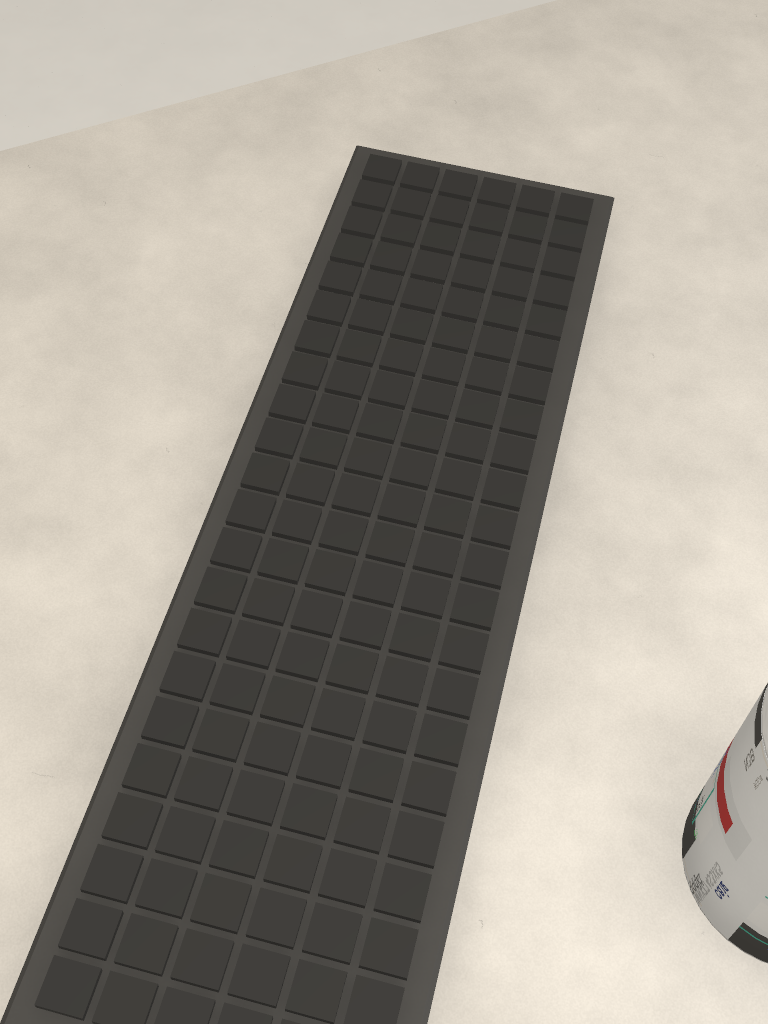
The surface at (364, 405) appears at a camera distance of 55.4 centimetres.
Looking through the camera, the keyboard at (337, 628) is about 49.2 centimetres away.
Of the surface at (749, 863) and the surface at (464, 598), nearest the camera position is the surface at (749, 863).
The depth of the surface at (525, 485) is 53.3 centimetres.
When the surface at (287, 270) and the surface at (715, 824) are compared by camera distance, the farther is the surface at (287, 270).
